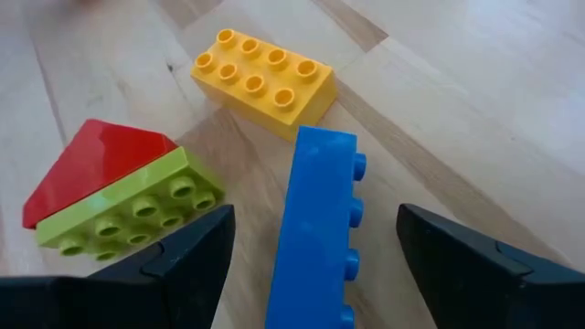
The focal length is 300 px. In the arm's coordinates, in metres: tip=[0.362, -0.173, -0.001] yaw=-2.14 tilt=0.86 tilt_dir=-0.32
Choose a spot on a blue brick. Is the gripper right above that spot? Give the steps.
Blue brick: pixel (317, 261)
Spot straight below the gripper: (321, 218)
Gap right in the image ~ 0.002 m
Gap up in the image ~ -0.019 m
Image right, in the arm's axes = (cos(yaw), sin(yaw)) = (cos(-2.14), sin(-2.14)) = (-0.539, -0.842)
Image up, in the arm's axes = (-sin(yaw), cos(yaw)) = (0.842, -0.539)
Move = gap right * image right + gap up * image up = 0.002 * (-0.539, -0.842) + (-0.019) * (0.842, -0.539) = (-0.017, 0.009) m
Goal = tip + move = (0.362, -0.173) + (-0.017, 0.009) = (0.345, -0.164) m
Length of the move = sqrt((-0.017)**2 + 0.009**2) = 0.019 m
Lined up (within 0.02 m)? 0.019 < 0.02, so yes
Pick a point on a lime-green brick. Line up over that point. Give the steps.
Lime-green brick: pixel (143, 206)
Spot straight below the gripper: (321, 218)
Gap right in the image ~ -0.062 m
Gap up in the image ~ 0.003 m
Image right, in the arm's axes = (cos(yaw), sin(yaw)) = (cos(-2.14), sin(-2.14)) = (-0.539, -0.842)
Image up, in the arm's axes = (-sin(yaw), cos(yaw)) = (0.842, -0.539)
Move = gap right * image right + gap up * image up = -0.062 * (-0.539, -0.842) + 0.003 * (0.842, -0.539) = (0.036, 0.051) m
Goal = tip + move = (0.362, -0.173) + (0.036, 0.051) = (0.398, -0.122) m
Length of the move = sqrt(0.036**2 + 0.051**2) = 0.062 m
Lined up to begin with (within 0.02 m)? 0.062 >= 0.02, so no
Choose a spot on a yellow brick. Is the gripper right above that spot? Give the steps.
Yellow brick: pixel (267, 82)
Spot straight below the gripper: (321, 218)
Gap right in the image ~ -0.018 m
Gap up in the image ~ 0.056 m
Image right, in the arm's axes = (cos(yaw), sin(yaw)) = (cos(-2.14), sin(-2.14)) = (-0.539, -0.842)
Image up, in the arm's axes = (-sin(yaw), cos(yaw)) = (0.842, -0.539)
Move = gap right * image right + gap up * image up = -0.018 * (-0.539, -0.842) + 0.056 * (0.842, -0.539) = (0.057, -0.015) m
Goal = tip + move = (0.362, -0.173) + (0.057, -0.015) = (0.419, -0.188) m
Length of the move = sqrt(0.057**2 + (-0.015)**2) = 0.059 m
Lined up (within 0.02 m)? 0.059 >= 0.02, so no
